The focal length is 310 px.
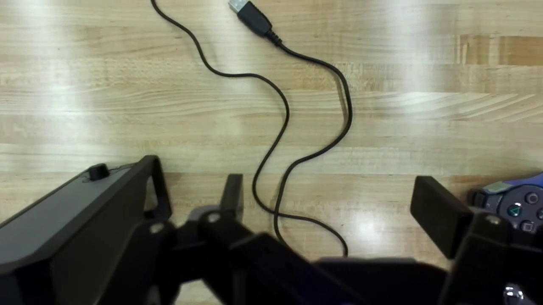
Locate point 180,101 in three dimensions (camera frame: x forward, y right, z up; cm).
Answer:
(28.8, -8.5, 4.8)

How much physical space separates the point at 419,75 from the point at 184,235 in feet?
0.88

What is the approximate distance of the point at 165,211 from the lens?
294 millimetres

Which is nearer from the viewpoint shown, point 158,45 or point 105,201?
point 105,201

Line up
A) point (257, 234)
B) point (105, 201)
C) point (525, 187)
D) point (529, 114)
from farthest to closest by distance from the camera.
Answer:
point (529, 114) → point (525, 187) → point (105, 201) → point (257, 234)

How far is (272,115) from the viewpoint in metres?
0.29

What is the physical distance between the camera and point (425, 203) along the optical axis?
0.484 ft

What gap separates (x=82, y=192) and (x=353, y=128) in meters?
0.23

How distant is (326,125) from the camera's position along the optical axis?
29.6cm

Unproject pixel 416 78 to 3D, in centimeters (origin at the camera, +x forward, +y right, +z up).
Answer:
(29.2, 13.5, 7.0)

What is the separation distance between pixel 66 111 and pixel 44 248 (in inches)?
7.49

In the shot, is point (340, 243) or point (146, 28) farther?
point (340, 243)

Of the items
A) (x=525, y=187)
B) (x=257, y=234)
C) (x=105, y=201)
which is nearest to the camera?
(x=257, y=234)

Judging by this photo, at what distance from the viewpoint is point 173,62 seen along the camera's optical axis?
28.3cm

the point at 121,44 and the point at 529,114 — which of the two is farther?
the point at 529,114

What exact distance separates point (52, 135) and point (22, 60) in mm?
70

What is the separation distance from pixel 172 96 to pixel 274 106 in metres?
0.10

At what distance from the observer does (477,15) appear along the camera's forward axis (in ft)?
0.94

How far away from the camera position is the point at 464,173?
1.005ft

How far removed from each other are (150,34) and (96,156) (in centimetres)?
12.5

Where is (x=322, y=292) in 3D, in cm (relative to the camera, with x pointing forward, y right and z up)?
(7.2, 1.2, -3.2)

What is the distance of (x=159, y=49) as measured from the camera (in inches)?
11.05

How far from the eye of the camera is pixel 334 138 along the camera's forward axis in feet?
0.98
